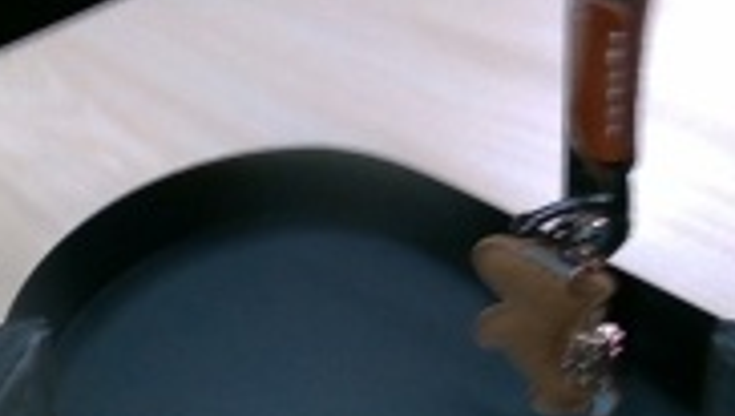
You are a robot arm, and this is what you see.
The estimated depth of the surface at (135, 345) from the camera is 11.3 in.
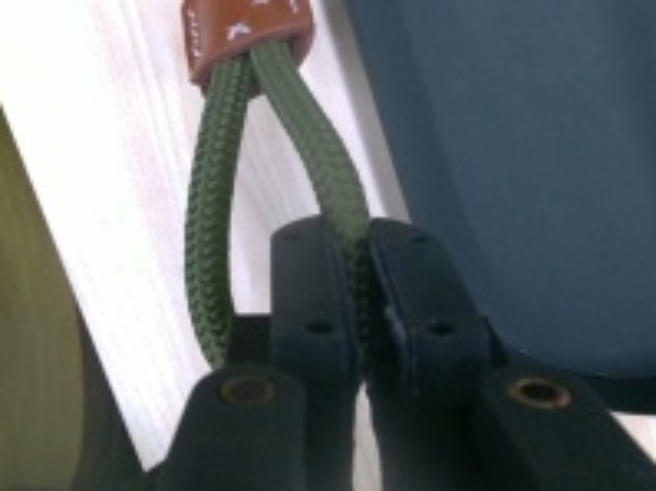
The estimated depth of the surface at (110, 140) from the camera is 10.0 in.
